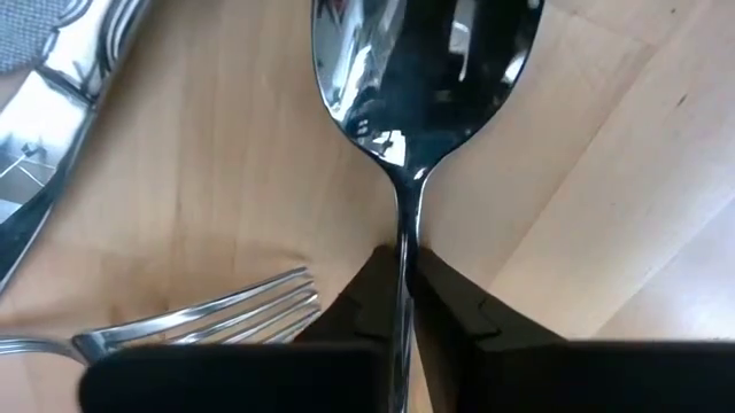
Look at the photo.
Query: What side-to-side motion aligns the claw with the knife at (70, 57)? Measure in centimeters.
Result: Left: 7.2 cm
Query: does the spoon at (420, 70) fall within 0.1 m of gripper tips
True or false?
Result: True
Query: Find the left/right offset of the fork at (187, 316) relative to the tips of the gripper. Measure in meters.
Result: Left: 0.066 m
